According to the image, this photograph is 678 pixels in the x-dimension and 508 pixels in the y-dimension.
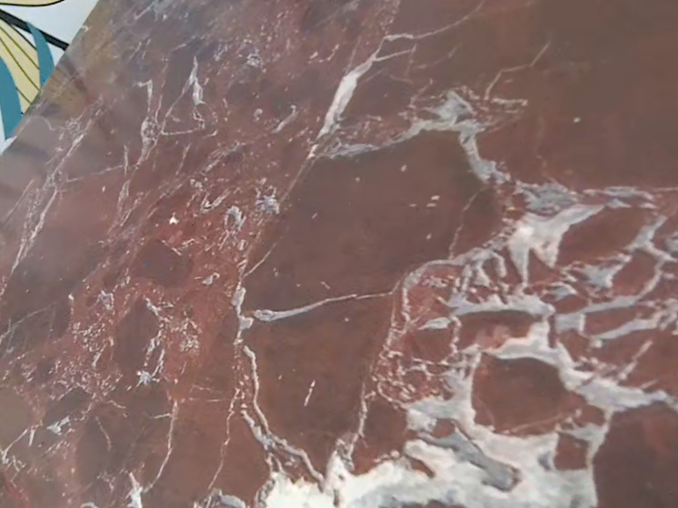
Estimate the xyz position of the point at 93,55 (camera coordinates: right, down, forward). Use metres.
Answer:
(-0.231, -0.172, 0.534)

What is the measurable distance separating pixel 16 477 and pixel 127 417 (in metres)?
0.08

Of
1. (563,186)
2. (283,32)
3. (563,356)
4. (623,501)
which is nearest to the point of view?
(623,501)

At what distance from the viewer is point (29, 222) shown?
426 millimetres

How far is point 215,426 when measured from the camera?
0.21 metres

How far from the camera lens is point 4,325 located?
358 mm

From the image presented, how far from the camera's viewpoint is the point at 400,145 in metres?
0.23

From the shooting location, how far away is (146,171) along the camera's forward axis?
0.35m

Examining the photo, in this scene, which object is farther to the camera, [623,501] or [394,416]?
[394,416]

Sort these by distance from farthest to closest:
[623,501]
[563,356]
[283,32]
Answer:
[283,32] → [563,356] → [623,501]

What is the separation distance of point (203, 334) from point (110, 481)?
0.222 ft

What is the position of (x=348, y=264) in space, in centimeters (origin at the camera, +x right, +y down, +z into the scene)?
(0.1, 0.4, 21.7)

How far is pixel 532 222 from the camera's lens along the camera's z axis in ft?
0.61

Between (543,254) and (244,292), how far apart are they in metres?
0.12

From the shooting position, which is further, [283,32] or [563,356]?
[283,32]

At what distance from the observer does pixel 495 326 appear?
0.17 m

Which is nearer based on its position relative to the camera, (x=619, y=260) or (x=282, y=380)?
(x=619, y=260)

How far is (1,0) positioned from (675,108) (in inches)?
26.72

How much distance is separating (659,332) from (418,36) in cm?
15.8

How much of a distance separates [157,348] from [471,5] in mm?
186

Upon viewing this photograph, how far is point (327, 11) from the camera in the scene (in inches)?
12.57

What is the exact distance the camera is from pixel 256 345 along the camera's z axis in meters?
0.22

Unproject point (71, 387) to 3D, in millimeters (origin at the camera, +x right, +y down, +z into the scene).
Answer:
(-135, 63, 277)
